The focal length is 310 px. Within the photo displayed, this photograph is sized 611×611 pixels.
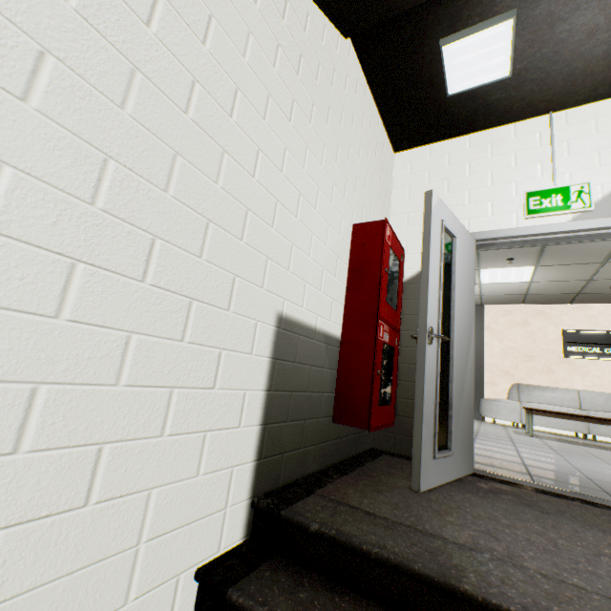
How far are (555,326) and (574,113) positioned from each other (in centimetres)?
707

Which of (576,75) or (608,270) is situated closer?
(576,75)

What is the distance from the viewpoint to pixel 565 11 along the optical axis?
218cm

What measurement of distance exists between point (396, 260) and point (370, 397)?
1254 mm

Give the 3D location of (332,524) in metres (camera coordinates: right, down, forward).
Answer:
(0.12, 0.95, 1.32)

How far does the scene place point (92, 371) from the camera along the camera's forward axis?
0.88 meters

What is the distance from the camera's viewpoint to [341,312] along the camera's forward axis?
2.38 meters

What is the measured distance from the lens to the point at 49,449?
795 millimetres

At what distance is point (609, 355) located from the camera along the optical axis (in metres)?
7.40

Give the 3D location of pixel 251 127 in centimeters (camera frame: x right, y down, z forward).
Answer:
(-26, -86, 148)

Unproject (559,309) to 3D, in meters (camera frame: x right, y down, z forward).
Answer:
(6.79, 0.11, 8.15)

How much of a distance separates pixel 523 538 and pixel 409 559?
72 centimetres

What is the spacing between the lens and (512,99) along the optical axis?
2865 millimetres

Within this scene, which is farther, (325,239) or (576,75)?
(576,75)

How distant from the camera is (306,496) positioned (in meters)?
1.58

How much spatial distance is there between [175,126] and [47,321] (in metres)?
0.79

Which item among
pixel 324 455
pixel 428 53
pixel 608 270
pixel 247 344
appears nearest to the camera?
pixel 247 344

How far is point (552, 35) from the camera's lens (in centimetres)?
233

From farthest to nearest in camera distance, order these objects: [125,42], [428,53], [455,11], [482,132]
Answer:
1. [482,132]
2. [428,53]
3. [455,11]
4. [125,42]

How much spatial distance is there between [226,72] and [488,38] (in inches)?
89.9

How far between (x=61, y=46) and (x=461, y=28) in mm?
2812

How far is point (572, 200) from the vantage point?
2658 mm

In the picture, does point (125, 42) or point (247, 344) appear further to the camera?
point (247, 344)
